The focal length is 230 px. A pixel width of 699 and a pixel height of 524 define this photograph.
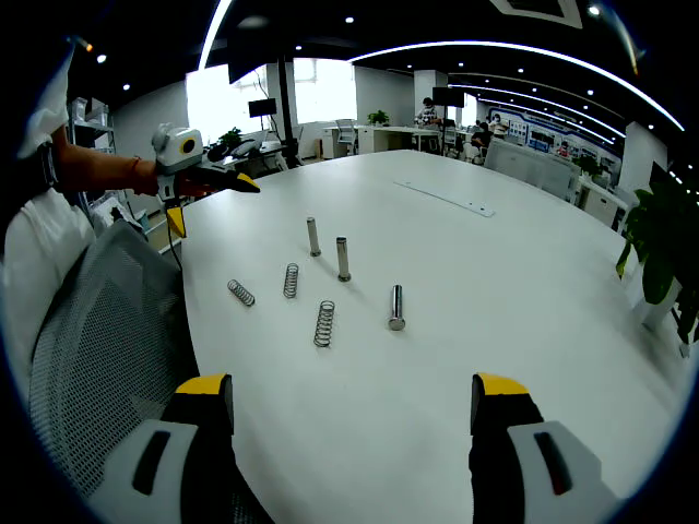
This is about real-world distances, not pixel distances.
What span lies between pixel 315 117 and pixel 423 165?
15.172ft

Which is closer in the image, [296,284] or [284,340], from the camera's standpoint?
[284,340]

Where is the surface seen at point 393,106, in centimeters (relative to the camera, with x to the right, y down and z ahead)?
(108.0, -441.7, 499.0)

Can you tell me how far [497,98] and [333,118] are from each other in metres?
5.059

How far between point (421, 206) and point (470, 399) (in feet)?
1.341

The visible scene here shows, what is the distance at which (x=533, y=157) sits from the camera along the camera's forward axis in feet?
2.357

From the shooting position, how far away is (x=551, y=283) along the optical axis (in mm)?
263

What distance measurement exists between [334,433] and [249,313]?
0.552 ft

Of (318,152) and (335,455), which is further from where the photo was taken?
(318,152)

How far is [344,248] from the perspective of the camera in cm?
26.3

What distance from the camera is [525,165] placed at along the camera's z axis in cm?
76.2

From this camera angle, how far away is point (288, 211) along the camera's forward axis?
0.487 m

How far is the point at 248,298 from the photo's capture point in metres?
0.264

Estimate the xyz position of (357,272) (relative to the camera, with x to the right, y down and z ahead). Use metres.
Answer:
(0.006, 0.002, 0.306)

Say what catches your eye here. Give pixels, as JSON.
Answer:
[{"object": "grey mesh chair", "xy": [97, 329]}]

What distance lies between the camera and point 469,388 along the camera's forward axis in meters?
0.168

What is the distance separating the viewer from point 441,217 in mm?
433

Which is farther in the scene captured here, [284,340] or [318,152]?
[318,152]
